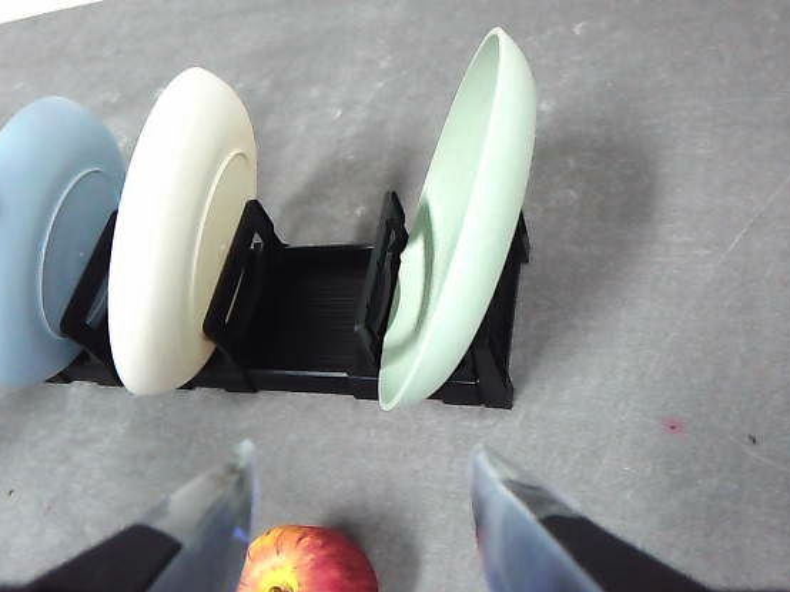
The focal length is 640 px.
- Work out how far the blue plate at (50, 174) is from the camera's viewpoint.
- 377 millimeters.
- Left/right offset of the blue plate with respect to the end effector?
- Left 183 millimeters.
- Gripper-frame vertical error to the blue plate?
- Up 26 millimeters.
